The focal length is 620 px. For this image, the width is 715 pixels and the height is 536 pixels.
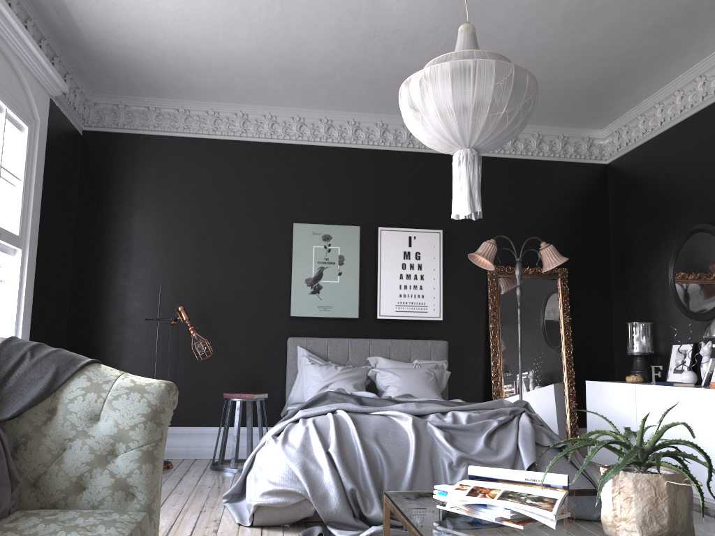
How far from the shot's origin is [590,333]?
7347 mm

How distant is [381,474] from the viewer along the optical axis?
4.00 m

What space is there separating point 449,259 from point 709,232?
265 cm

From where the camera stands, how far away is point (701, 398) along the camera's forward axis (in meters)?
4.90

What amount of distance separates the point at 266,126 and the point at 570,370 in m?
4.45

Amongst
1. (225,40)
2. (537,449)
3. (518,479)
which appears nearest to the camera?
(518,479)

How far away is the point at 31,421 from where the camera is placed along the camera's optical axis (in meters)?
2.58

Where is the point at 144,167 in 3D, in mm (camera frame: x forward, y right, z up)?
(6861, -2364, 1248)

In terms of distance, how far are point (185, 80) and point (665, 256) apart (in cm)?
532

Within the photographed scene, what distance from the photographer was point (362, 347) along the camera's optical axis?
22.2 feet

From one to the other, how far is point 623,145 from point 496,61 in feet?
15.5

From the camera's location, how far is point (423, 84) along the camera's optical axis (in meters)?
3.28

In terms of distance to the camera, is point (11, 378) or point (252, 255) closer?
point (11, 378)

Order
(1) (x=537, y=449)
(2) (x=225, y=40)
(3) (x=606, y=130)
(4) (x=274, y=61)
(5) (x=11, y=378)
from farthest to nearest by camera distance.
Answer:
(3) (x=606, y=130), (4) (x=274, y=61), (2) (x=225, y=40), (1) (x=537, y=449), (5) (x=11, y=378)

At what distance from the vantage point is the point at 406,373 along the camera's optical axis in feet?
20.7

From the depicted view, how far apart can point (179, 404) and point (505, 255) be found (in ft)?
13.3

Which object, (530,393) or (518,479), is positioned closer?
(518,479)

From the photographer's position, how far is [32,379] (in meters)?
2.62

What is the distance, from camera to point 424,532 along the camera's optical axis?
177cm

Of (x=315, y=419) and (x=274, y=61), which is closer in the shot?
(x=315, y=419)

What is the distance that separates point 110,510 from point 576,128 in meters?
6.82

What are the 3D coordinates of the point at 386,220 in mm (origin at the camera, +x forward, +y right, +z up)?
(7174, 336, 690)

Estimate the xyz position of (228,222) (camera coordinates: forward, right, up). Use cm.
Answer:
(691, -144, 64)
